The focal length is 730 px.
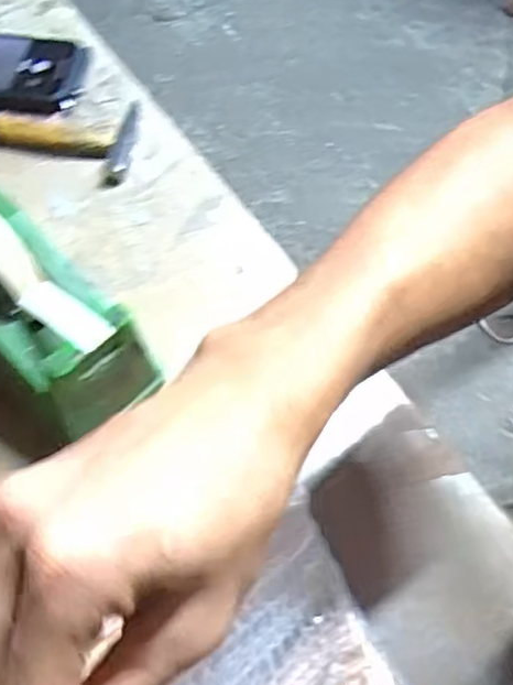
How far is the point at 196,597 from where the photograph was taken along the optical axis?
20.0 cm

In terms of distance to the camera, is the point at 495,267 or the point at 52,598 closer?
the point at 52,598

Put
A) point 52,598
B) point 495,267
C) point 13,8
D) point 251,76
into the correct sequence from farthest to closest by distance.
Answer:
point 251,76, point 13,8, point 495,267, point 52,598

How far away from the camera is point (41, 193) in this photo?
0.57 meters

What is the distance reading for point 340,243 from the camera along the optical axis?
10.85 inches

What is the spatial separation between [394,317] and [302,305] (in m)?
0.03

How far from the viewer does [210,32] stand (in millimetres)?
1866

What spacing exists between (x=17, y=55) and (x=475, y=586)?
56.1 centimetres

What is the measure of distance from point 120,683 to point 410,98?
1.73 m

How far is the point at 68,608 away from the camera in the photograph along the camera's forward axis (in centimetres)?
17.4

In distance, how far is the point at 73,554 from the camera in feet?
0.57

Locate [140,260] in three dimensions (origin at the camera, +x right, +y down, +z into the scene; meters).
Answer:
(-0.088, -0.063, 0.541)

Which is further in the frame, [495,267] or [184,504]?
[495,267]

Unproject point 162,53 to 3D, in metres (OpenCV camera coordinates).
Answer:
(-0.245, -0.754, 1.814)

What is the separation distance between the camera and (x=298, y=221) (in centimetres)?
156.2

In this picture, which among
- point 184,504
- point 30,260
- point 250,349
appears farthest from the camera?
point 30,260

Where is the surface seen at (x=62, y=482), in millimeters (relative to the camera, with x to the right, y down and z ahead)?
(-50, 35, 190)

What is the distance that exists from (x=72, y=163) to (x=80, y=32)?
0.17m

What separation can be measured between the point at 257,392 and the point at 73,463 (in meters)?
0.06

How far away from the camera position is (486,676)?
1.360ft

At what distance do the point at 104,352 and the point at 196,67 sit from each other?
156.1 centimetres

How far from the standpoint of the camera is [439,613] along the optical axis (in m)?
0.43

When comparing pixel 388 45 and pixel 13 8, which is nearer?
pixel 13 8
